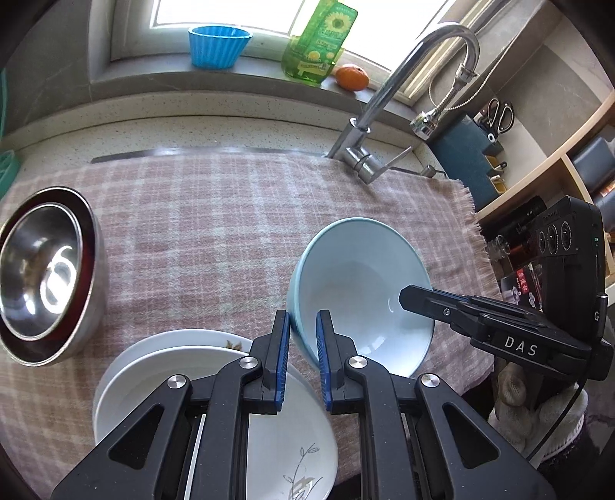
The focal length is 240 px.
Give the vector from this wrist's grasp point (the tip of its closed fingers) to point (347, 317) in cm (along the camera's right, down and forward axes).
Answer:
(3.2, 1.0, 3.3)

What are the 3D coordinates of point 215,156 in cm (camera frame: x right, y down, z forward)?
(-11.6, -13.1, 27.6)

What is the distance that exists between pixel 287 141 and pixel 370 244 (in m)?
0.305

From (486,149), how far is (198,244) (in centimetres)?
65.4

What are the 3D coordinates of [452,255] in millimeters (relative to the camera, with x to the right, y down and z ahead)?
(284, 1, 387)

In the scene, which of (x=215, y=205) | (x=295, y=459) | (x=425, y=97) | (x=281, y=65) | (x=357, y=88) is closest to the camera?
(x=295, y=459)

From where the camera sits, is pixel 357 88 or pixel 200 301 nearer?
pixel 200 301

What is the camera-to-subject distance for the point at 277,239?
0.254 meters

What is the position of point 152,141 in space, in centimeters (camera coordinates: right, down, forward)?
(-23.6, -17.9, 28.2)

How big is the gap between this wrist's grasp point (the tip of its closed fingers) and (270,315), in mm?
95

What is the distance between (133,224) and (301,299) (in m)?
0.194

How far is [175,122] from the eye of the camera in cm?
31.4

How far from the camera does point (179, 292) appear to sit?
0.628 feet

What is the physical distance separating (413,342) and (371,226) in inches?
3.48

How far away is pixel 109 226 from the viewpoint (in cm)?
18.4

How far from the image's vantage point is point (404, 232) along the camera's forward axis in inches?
13.88

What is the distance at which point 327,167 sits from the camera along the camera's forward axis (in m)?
0.343

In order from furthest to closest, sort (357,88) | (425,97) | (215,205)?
(425,97)
(357,88)
(215,205)

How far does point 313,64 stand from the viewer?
1.063 feet

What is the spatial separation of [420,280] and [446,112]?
23.14 inches

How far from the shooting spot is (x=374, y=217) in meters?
0.335

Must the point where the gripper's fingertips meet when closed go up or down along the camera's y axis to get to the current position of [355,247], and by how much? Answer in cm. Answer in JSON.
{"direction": "up", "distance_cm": 4.1}

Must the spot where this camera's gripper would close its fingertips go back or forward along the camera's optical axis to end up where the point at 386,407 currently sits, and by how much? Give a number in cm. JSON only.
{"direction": "back", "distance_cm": 7.6}

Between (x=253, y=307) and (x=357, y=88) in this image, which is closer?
(x=253, y=307)

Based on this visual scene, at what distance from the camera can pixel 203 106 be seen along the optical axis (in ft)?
1.065

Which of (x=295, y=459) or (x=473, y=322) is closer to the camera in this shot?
(x=473, y=322)
